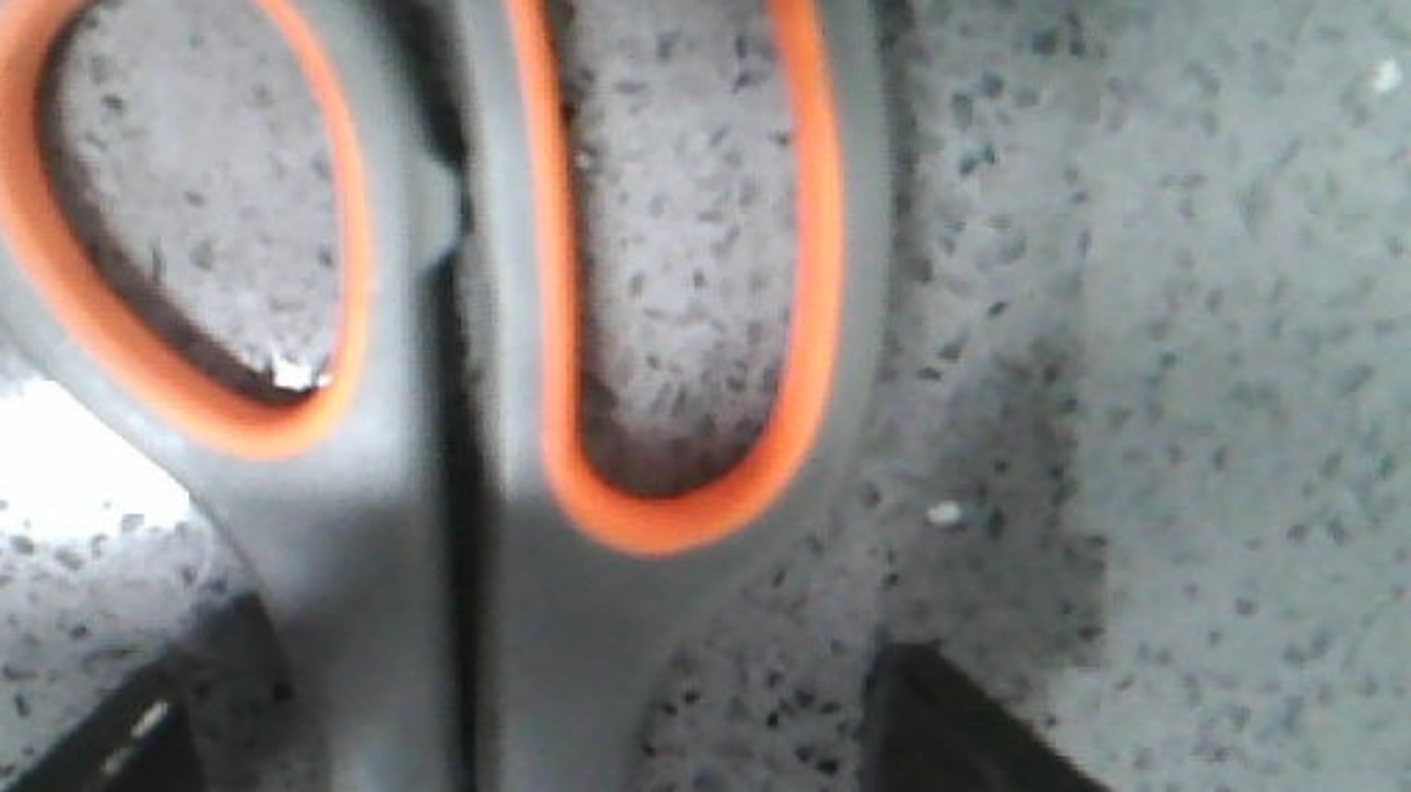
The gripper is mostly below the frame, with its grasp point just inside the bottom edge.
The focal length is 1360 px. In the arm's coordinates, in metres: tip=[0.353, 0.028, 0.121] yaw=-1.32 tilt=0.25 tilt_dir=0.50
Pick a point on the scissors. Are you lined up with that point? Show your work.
Scissors: at (476, 693)
Spot straight below the gripper: (541, 747)
Gap right in the image ≈ -0.006 m
Gap up in the image ≈ 0.004 m
Image right, in the arm's axes = (cos(yaw), sin(yaw)) = (cos(-1.32), sin(-1.32)) = (0.248, -0.969)
Image up, in the arm's axes = (-sin(yaw), cos(yaw)) = (0.969, 0.248)
Move = gap right · image right + gap up · image up = -0.006 · (0.248, -0.969) + 0.004 · (0.969, 0.248) = (0.002, 0.007) m
Goal = tip + move = (0.353, 0.028) + (0.002, 0.007) = (0.355, 0.035) m
Distance to move = √(0.002² + 0.007²) = 0.007 m
Lined up (within 0.02 m)? 0.007 < 0.02, so yes
